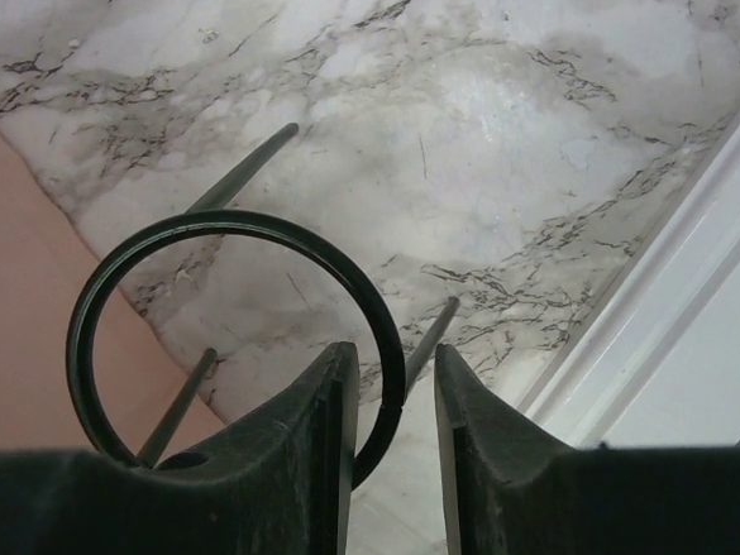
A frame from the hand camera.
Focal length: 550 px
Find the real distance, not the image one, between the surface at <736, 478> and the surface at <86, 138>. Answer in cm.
about 27.3 centimeters

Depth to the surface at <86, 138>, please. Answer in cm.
about 25.1 centimeters

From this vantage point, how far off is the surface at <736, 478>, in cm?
about 3.1 centimeters

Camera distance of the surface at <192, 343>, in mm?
about 268 millimeters

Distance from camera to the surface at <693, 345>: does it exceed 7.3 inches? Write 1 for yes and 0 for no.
1

